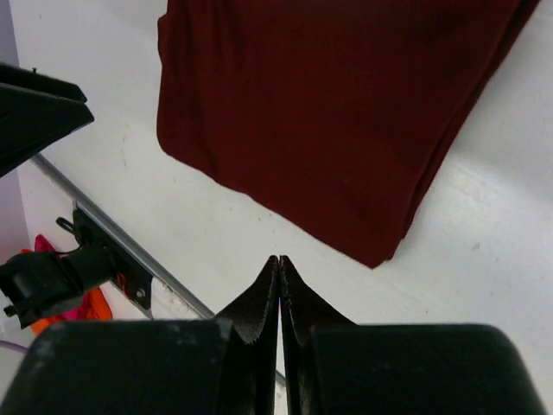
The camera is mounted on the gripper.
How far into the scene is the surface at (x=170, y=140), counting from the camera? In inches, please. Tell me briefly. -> In this image, the depth of the surface at (x=170, y=140) is roughly 12.8 in.
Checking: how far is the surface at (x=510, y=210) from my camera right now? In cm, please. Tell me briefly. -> The surface at (x=510, y=210) sits 20.3 cm from the camera.
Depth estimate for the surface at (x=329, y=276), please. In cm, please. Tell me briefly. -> In camera coordinates, the surface at (x=329, y=276) has a depth of 30.1 cm.
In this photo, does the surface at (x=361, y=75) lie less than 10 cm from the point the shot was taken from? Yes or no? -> No
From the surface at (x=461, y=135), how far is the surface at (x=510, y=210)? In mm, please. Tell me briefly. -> Between the surface at (x=461, y=135) and the surface at (x=510, y=210), the distance is 54 mm.
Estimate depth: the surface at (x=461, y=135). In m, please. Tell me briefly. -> The depth of the surface at (x=461, y=135) is 0.204 m.
